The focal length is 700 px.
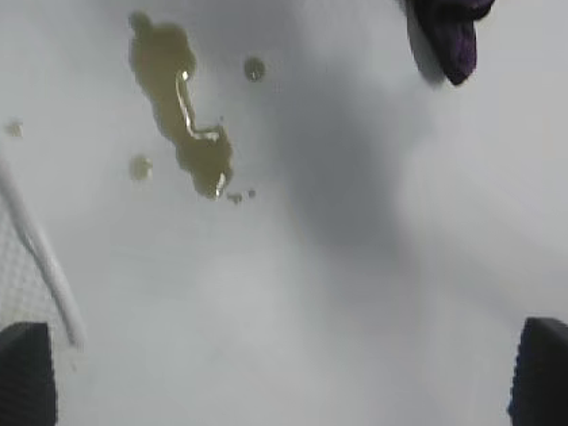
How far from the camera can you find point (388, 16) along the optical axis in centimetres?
36.2

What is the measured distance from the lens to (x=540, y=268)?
449 mm

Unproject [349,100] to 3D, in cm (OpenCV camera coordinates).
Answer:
(3.3, -5.7, 35.2)

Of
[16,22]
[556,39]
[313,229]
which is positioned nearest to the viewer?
[16,22]

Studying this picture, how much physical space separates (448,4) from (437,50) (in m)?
0.027

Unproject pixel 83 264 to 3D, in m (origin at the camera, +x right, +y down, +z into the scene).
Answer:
(-0.082, 0.021, 0.286)

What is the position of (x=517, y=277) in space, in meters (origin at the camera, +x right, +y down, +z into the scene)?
(0.146, 0.041, 0.438)

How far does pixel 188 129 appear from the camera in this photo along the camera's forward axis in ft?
1.005

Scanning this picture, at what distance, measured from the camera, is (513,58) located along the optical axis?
1.361 ft

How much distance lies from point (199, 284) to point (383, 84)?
5.61 inches

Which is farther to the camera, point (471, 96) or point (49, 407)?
point (471, 96)

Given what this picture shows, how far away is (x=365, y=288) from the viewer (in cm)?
37.1

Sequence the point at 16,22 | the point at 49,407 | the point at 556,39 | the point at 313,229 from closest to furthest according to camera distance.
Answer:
the point at 49,407
the point at 16,22
the point at 313,229
the point at 556,39

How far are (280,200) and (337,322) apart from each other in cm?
7.4

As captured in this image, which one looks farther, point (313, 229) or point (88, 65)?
point (313, 229)

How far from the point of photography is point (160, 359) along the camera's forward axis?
1.019ft

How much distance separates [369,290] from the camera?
1.222ft

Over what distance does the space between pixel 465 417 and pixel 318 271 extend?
15.1 centimetres

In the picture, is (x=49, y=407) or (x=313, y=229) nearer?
(x=49, y=407)

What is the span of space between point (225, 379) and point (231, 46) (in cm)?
15.4

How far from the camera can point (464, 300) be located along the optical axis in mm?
413

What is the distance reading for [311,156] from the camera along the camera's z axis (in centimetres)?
34.3

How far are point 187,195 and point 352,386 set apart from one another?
0.142m
